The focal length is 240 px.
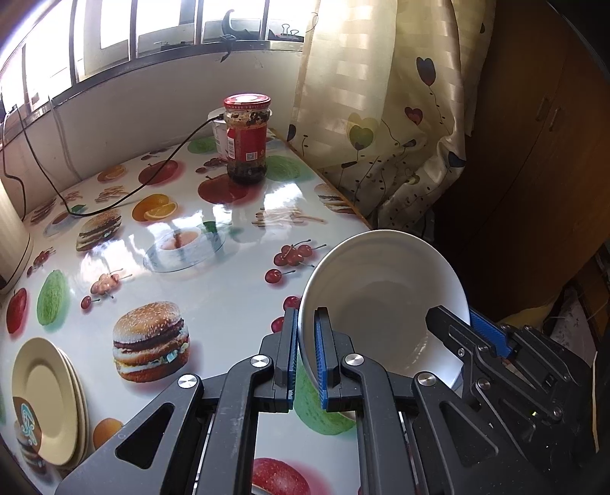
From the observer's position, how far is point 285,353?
0.084 m

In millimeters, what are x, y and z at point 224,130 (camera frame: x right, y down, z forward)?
(-128, -203, 327)

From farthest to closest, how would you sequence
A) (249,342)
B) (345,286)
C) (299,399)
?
(249,342) → (299,399) → (345,286)

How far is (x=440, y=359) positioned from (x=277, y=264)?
0.195 metres

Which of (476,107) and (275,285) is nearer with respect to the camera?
(275,285)

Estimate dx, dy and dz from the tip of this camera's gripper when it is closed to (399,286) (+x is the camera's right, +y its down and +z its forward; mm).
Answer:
(67, -14, 22)

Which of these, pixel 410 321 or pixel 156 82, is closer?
pixel 410 321

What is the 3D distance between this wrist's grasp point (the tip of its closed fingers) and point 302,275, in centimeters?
13.1

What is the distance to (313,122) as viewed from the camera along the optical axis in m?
0.431

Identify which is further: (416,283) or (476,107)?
(476,107)

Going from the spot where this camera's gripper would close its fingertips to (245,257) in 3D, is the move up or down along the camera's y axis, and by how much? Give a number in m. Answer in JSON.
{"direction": "up", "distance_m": 0.033}

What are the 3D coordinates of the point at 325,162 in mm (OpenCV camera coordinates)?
(49, -204, 482)

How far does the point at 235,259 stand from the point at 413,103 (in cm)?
51.7

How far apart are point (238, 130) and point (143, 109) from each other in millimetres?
281

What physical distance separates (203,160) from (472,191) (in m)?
0.853

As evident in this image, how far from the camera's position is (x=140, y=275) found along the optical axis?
0.754 feet

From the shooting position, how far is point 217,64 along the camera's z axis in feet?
1.120

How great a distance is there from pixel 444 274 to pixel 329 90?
1.351 ft

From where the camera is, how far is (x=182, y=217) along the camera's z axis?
0.965 feet

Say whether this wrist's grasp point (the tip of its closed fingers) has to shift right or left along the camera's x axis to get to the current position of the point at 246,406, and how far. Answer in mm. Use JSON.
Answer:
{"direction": "left", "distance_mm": 16}

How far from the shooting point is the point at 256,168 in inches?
13.20

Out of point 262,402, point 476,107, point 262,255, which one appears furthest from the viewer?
point 476,107

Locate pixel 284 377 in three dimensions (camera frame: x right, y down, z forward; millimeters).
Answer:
(-7, 42, 73)

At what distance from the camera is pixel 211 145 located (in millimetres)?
434

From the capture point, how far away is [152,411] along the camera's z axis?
0.159ft

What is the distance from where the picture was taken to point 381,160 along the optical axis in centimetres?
44.7

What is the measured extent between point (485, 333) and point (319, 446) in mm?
160
